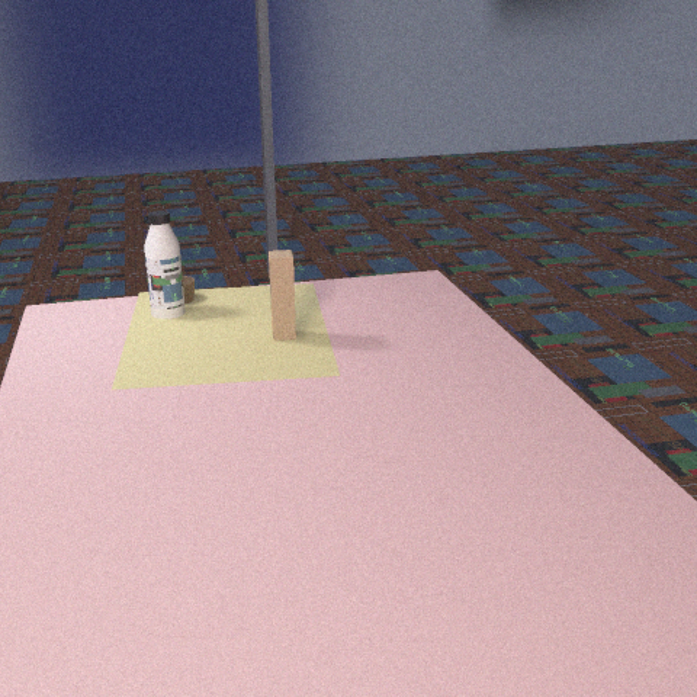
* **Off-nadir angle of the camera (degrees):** 67
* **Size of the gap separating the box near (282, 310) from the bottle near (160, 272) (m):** 0.16
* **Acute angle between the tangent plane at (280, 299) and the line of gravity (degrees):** 0
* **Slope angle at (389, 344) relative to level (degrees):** 0
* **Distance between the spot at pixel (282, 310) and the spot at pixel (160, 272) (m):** 0.20
